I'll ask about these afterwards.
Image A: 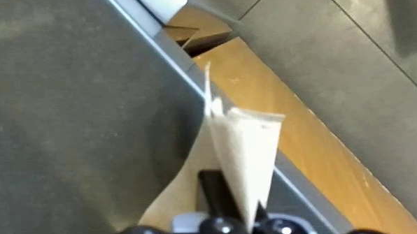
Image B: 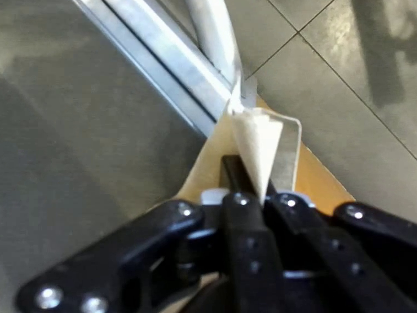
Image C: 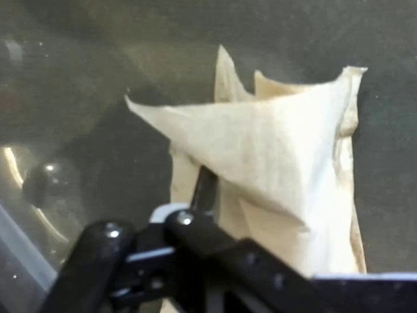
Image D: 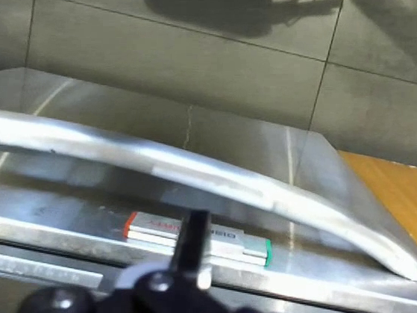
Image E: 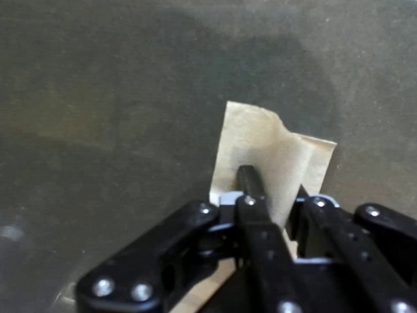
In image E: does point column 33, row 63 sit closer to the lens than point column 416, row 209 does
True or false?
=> True
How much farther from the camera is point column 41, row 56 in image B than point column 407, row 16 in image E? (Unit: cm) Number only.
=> 3.4
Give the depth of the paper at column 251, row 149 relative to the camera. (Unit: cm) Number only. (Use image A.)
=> 14.9
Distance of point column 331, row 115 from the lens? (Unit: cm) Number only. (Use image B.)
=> 104.0
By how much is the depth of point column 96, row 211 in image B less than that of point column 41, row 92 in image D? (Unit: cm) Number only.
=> 68.6
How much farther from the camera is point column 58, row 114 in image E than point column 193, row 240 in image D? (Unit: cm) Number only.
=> 2.2
